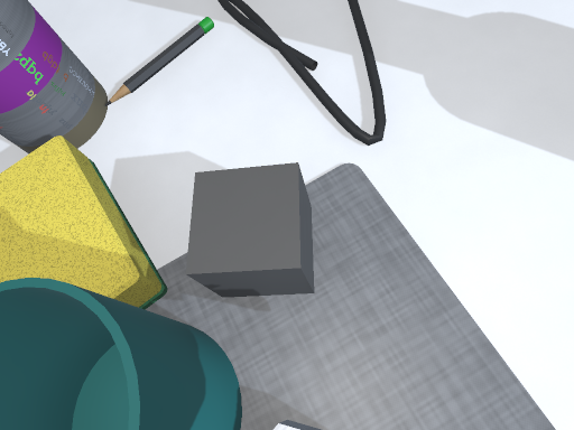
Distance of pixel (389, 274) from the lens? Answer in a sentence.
It's about 20.0 cm away.
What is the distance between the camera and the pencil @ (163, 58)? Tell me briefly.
27.8 cm from the camera.
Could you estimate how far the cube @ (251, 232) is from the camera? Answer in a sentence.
The cube @ (251, 232) sits about 16.9 cm away.
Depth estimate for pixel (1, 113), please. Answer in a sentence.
Pixel (1, 113) sits about 22.7 cm away.
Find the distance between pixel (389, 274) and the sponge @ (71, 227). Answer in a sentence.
It comes to 16.2 cm.
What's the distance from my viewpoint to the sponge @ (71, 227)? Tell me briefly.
20.4 cm.
